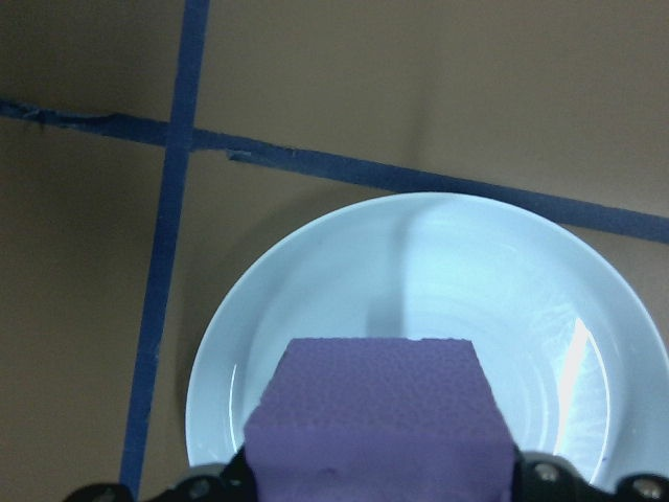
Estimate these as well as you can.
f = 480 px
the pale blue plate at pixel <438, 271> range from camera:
199 millimetres.
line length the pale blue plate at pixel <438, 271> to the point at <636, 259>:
78 millimetres.
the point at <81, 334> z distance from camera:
211 millimetres.
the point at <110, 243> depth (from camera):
206 millimetres.
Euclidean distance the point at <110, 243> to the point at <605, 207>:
205 millimetres.
